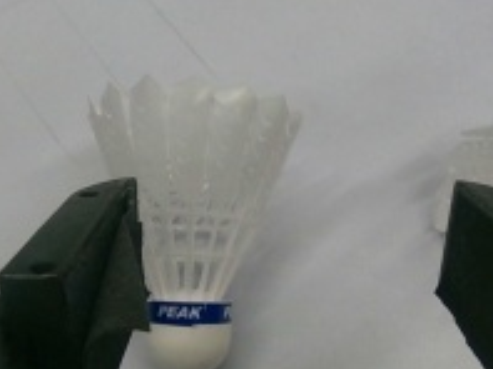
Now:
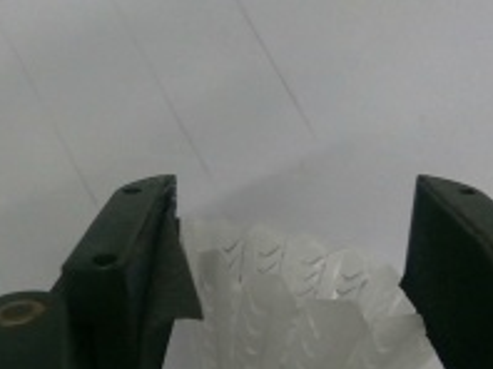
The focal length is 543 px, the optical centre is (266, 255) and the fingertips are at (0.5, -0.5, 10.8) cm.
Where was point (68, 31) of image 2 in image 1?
[32, 35]
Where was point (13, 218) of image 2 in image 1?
out of view
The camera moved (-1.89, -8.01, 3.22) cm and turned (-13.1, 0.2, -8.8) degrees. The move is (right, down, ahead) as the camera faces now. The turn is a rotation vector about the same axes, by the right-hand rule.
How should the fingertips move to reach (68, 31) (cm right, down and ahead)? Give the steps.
Same point in image 1: (32, 35)
Lens distortion: small
With the camera's turn undone = (32, 35) rotated by (13.1, -0.2, 8.8) degrees = (48, -168)
Disparity in y = -168 − 31 = -199 px
Pixels from centre = -168 − 255 = -423 px
Depth = (focal length × move down − pixels from centre × move ahead) ÷ disparity = (543 × (-8.01) − (-423) × 3.22) ÷ (-199) = (-4349.43 − (-1362.06)) ÷ (-199) = -2987.37 ÷ (-199) = 15.0 cm
Right of the camera = (x − centre x) × depth ÷ focal length = (68 − 266) × 15.0 ÷ 543 = -5.5 cm
Down from the camera = (y − centre y) × depth ÷ focal length = (31 − 255) × 15.0 ÷ 543 = -6.2 cm
Offset = (right, down, depth) − fingertips = (-5.5, -6.2, 15.0) − (0.5, -0.5, 10.8) = (-6.0, -5.7, 4.2) cm
Would the fingertips close on that exact spot? no
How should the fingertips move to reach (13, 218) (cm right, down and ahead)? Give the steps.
Same point in image 1: out of view, so can't triangulate
Depth by eye ≈ 14.3 cm
Right of the camera = (x − centre x) × depth ÷ focal length = (13 − 266) × 14.3 ÷ 543 = -6.7 cm
Down from the camera = (y − centre y) × depth ÷ focal length = (218 − 255) × 14.3 ÷ 543 = -1.0 cm
Offset = (right, down, depth) − fingertips = (-6.7, -1.0, 14.3) − (0.5, -0.5, 10.8) = (-7.2, -0.5, 3.5) cm
Would the fingertips close on that exact spot? no
